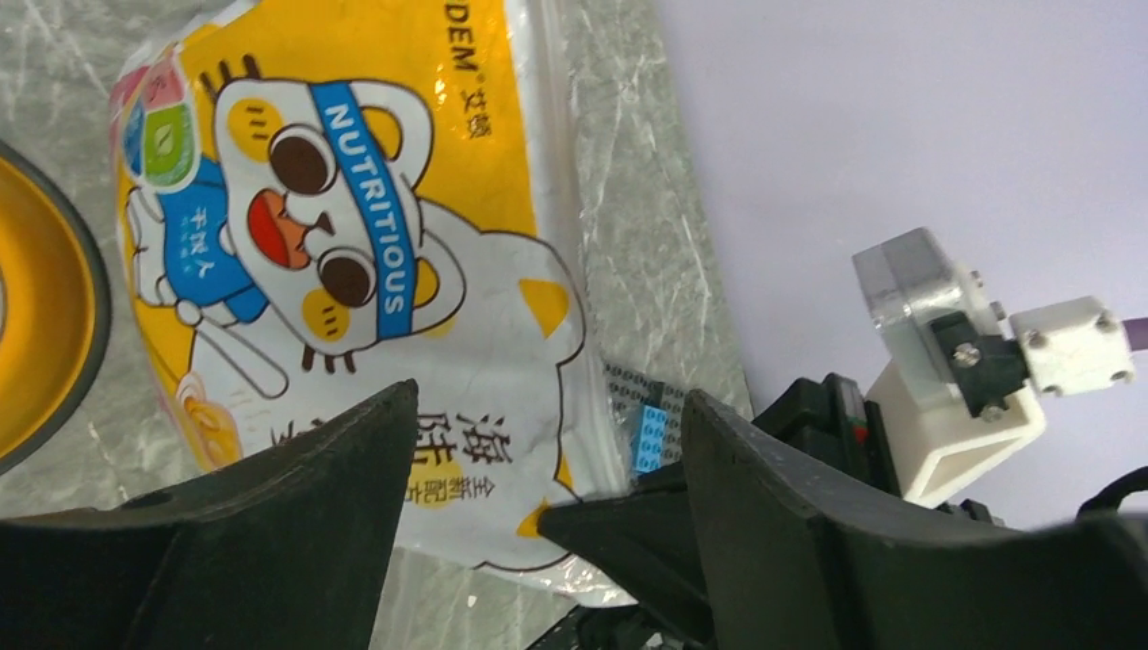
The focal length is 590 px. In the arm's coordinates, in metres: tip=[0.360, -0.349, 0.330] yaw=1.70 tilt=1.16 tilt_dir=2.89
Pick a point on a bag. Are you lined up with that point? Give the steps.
Bag: at (344, 165)
Spot straight below the gripper: (253, 397)
Gap right in the picture ≈ -0.024 m (as if seen from straight overhead; perspective puts the point's pixel right of the landing spot)
Gap up in the picture ≈ 0.084 m
Picture right, in the arm's axes = (cos(yaw), sin(yaw)) = (cos(1.70), sin(1.70)) = (-0.129, 0.992)
Picture up, in the arm's axes = (-sin(yaw), cos(yaw)) = (-0.992, -0.129)
Move = gap right × picture right + gap up × picture up = -0.024 × (-0.129, 0.992) + 0.084 × (-0.992, -0.129) = (-0.080, -0.035) m
Target = tip + move = (0.360, -0.349) + (-0.080, -0.035) = (0.280, -0.384) m
Length of the move = √((-0.080)² + (-0.035)²) = 0.087 m
Lined up (within 0.02 m)? 0.087 ≥ 0.02, so no
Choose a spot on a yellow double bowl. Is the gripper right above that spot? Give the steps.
Yellow double bowl: at (53, 278)
Spot straight below the gripper: (253, 397)
Gap right in the picture ≈ -0.105 m
Gap up in the picture ≈ 0.060 m
Picture right, in the arm's axes = (cos(yaw), sin(yaw)) = (cos(1.70), sin(1.70)) = (-0.129, 0.992)
Picture up, in the arm's axes = (-sin(yaw), cos(yaw)) = (-0.992, -0.129)
Move = gap right × picture right + gap up × picture up = -0.105 × (-0.129, 0.992) + 0.060 × (-0.992, -0.129) = (-0.046, -0.112) m
Target = tip + move = (0.360, -0.349) + (-0.046, -0.112) = (0.314, -0.461) m
Length of the move = √((-0.046)² + (-0.112)²) = 0.121 m
Lined up (within 0.02 m)? 0.121 ≥ 0.02, so no
